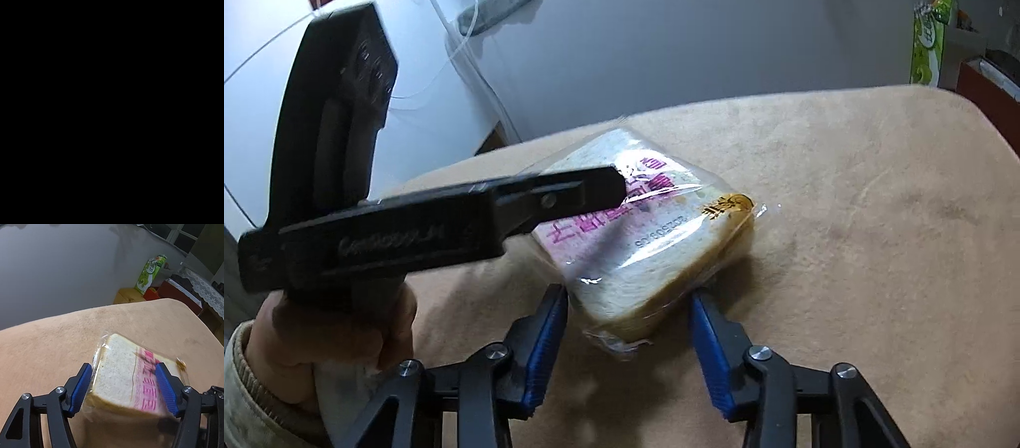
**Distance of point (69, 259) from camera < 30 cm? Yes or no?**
No.

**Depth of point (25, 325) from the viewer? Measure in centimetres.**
Around 15.3 cm.

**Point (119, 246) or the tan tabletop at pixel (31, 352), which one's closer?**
The tan tabletop at pixel (31, 352).

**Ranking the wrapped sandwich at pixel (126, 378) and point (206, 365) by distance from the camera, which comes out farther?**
Point (206, 365).

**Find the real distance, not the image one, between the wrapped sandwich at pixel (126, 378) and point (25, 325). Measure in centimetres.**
Around 15.8 cm.

